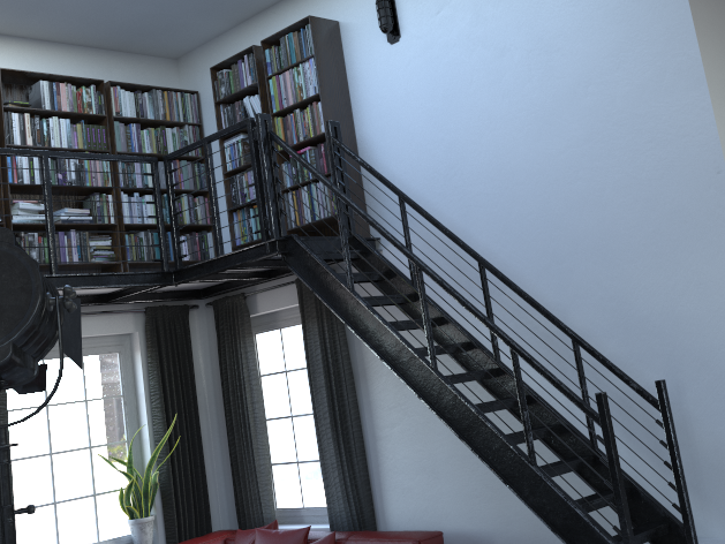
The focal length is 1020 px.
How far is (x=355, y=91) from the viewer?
721cm

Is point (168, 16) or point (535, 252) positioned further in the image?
point (168, 16)

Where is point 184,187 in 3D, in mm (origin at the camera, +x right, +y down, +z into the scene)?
(-1440, -687, 8253)

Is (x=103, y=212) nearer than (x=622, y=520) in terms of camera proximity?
No

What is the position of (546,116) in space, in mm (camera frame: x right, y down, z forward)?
(1106, -928, 6069)

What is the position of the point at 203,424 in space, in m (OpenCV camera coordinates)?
(-1.27, 1.21, 8.32)

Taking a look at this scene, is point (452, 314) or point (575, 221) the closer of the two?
point (575, 221)

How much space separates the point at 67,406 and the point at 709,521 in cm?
457

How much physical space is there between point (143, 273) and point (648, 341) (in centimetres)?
338

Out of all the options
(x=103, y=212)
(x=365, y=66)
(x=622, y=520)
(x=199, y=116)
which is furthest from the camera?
(x=199, y=116)

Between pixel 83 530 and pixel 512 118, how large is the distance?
14.1ft

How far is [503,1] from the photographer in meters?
6.26

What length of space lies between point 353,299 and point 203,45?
134 inches

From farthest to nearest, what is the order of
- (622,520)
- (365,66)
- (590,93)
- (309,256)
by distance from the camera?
(365,66) > (309,256) > (590,93) > (622,520)

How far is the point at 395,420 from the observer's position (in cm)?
702

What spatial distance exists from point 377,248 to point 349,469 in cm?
153

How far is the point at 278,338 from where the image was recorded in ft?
26.5

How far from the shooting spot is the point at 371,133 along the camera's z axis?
7.11 m

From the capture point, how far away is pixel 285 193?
291 inches

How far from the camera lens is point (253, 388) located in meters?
7.96

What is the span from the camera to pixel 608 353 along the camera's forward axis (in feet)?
19.2

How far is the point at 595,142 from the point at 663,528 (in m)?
2.11

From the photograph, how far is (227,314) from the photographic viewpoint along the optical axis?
26.7 feet
